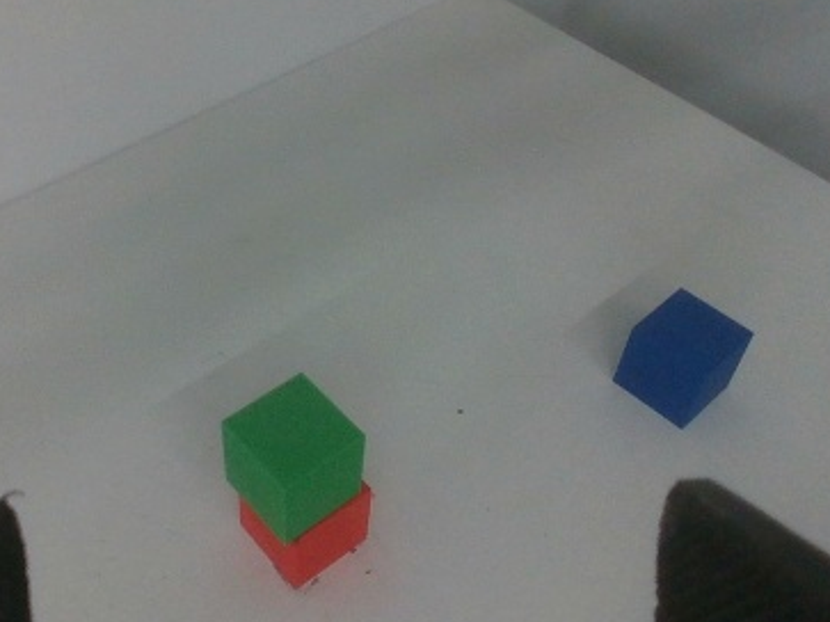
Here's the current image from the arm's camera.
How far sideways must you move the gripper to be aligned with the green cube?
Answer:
Left 0.009 meters
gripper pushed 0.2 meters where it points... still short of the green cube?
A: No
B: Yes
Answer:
B
